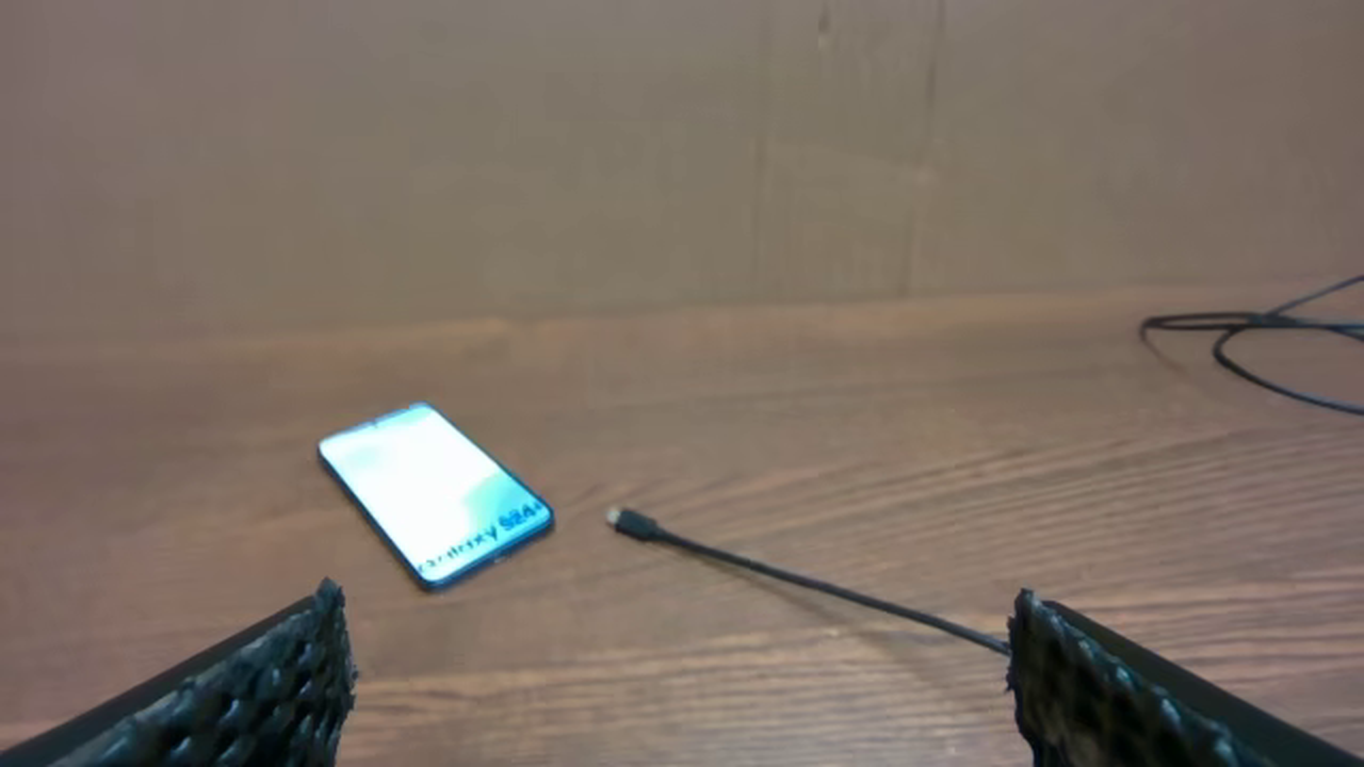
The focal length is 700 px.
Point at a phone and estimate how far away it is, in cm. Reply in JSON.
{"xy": [452, 512], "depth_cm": 36.9}
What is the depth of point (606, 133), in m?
0.564
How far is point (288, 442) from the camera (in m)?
0.444
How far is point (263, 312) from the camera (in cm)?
59.7
